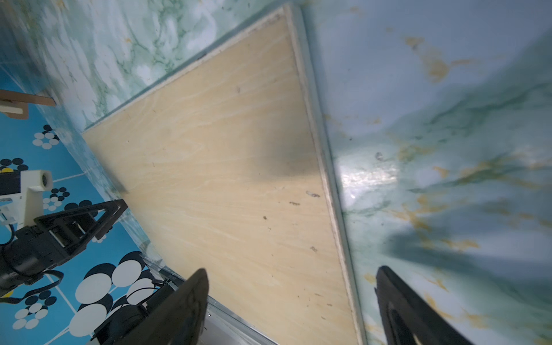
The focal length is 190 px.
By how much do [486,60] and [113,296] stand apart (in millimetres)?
902

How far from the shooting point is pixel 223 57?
9.5 centimetres

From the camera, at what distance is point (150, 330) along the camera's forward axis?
0.212ft

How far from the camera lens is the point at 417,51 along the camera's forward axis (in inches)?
2.44

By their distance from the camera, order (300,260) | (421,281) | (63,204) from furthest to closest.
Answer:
(63,204), (300,260), (421,281)

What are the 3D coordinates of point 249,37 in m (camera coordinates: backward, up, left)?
(-0.083, 0.053, 0.016)

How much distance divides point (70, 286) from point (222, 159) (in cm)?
75.2

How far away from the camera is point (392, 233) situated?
9.4cm

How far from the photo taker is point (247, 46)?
0.086 metres

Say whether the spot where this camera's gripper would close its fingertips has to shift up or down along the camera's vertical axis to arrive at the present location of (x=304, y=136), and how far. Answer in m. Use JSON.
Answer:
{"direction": "up", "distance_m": 0.065}

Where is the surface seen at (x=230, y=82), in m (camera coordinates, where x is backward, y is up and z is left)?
(-0.099, 0.042, 0.029)

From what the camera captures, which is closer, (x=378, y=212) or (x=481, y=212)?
(x=481, y=212)

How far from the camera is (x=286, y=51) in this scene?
3.03 inches

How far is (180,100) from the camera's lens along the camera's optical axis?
128 millimetres

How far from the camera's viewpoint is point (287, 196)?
0.369 ft

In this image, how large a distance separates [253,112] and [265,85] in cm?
1.5

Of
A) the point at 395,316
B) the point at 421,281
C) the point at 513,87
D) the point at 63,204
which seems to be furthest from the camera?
the point at 63,204

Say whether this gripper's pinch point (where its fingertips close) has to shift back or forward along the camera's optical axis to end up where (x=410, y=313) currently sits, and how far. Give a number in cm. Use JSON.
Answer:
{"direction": "back", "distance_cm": 3.1}

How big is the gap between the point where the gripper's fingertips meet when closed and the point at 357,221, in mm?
44

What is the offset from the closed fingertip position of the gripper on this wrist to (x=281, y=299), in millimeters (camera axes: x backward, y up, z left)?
(-80, -60, 6)

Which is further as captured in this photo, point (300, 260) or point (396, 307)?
point (300, 260)

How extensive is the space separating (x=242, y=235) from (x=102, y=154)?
28.7 centimetres

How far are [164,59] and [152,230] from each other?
0.296 metres

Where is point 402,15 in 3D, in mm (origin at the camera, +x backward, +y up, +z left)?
(-60, 45, -36)

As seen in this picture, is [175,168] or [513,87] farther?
[175,168]

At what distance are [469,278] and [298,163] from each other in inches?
3.49

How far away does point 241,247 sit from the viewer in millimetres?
174
